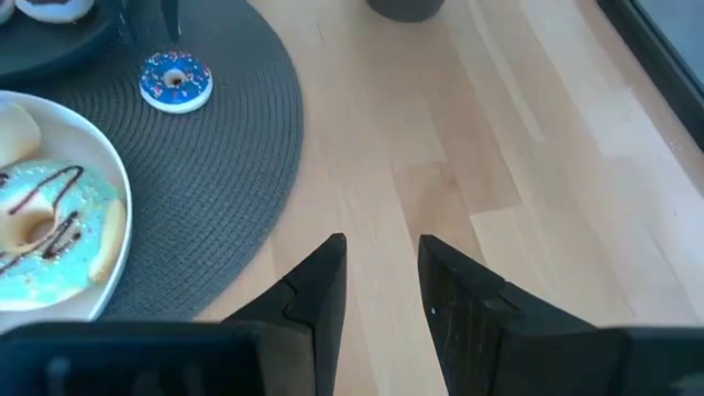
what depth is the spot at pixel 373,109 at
about 28.8 centimeters
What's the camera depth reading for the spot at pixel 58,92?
about 25.7 centimeters
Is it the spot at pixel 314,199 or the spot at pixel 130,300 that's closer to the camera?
the spot at pixel 130,300
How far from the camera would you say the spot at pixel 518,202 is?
about 26.8 centimeters
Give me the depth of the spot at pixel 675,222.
about 27.9 centimeters
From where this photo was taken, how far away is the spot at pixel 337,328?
about 8.5 centimeters
